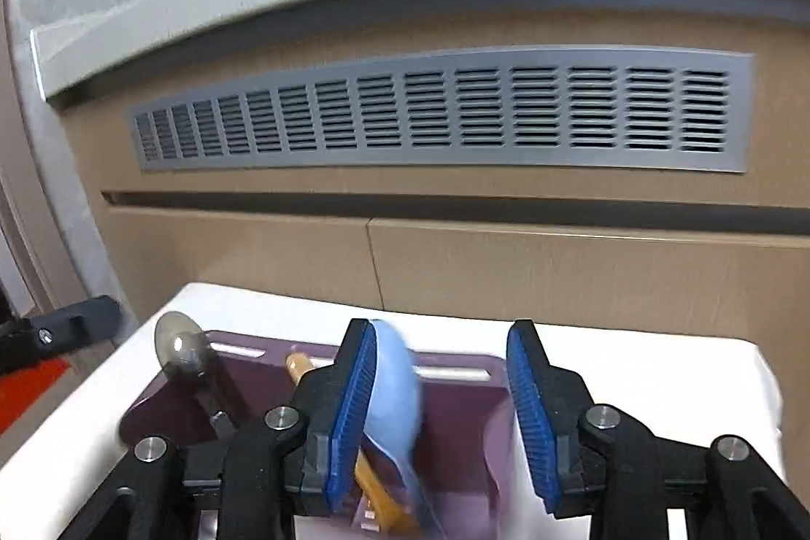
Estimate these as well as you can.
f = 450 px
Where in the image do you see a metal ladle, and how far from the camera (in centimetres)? <179, 342>, 20.4 centimeters
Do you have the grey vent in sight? yes
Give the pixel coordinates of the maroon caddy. <464, 451>
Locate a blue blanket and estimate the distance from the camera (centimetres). I don't see a blue blanket.
